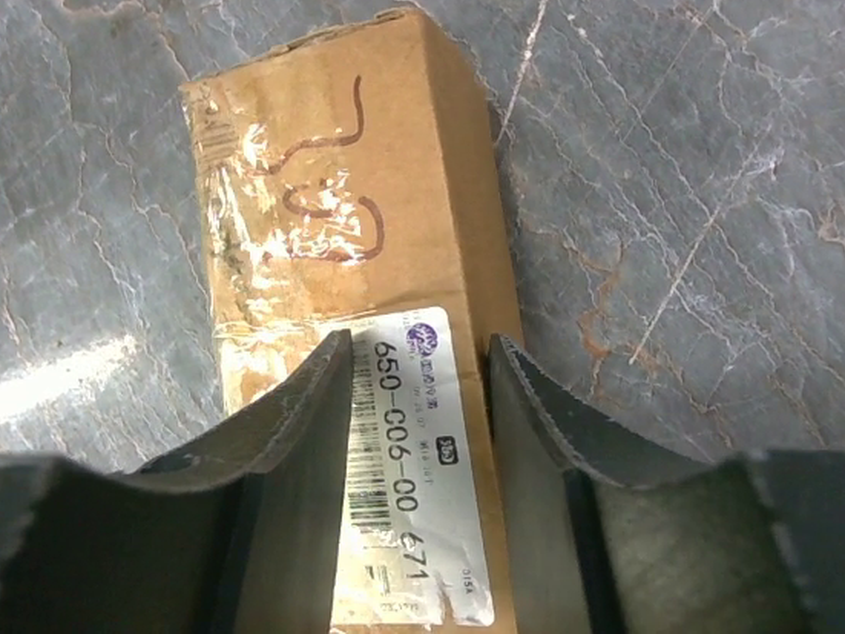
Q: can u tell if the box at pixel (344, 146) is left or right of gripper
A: left
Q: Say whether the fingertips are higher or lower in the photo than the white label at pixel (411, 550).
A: Higher.
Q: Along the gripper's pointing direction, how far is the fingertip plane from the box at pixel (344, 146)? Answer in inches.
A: 1.6
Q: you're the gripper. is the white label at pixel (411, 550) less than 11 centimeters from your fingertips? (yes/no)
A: Yes.
